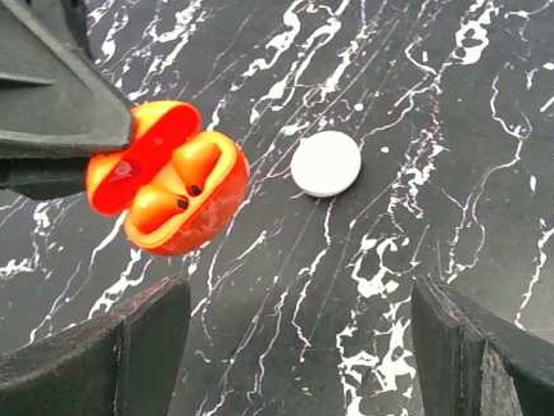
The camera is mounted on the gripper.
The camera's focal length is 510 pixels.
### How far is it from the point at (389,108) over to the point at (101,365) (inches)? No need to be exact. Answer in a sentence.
A straight line from the point at (389,108) to the point at (101,365) would be 13 inches long.

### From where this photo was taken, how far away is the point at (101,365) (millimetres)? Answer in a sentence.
The point at (101,365) lies at roughly 90 millimetres from the camera.

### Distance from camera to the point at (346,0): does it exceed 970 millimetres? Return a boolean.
false

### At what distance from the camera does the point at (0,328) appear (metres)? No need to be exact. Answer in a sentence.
Measured from the camera, the point at (0,328) is 0.42 metres away.

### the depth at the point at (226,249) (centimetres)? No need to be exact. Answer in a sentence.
From where the picture was taken, the point at (226,249) is about 37 centimetres away.

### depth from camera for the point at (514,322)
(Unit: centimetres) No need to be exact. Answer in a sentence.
Along the camera's viewing axis, the point at (514,322) is 26 centimetres out.

